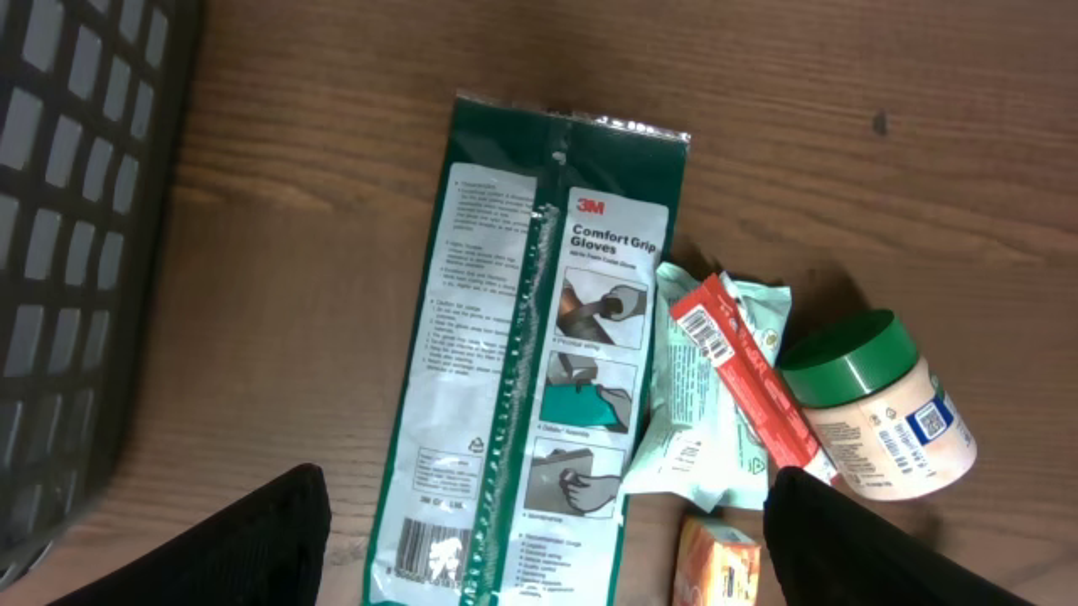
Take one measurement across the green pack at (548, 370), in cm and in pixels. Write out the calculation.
Real size ≈ 13.3 cm
Edge pixels: (412, 348), (648, 387)
Size in pixels = √((648 − 412)² + (387 − 348)²) = 239 px
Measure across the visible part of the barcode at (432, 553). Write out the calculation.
Real size ≈ 3.5 cm
Edge pixels: (397, 547), (464, 559)
Size in pixels = √((464 − 397)² + (559 − 547)²) = 68 px
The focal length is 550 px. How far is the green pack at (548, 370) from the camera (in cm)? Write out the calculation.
Distance = focal length × real size ÷ size in pixels = 550 × 13.3 ÷ 239 = 30.6 cm
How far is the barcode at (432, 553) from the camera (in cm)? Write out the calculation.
Distance = focal length × real size ÷ size in pixels = 550 × 3.5 ÷ 68 = 28.3 cm
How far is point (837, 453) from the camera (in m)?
0.292
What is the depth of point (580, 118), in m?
0.324
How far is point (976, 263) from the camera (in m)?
0.346
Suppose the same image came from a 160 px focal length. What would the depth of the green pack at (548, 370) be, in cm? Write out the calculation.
Distance = focal length × real size ÷ size in pixels = 160 × 13.3 ÷ 239 = 8.9 cm
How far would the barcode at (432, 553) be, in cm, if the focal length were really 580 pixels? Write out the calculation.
Distance = focal length × real size ÷ size in pixels = 580 × 3.5 ÷ 68 = 29.9 cm
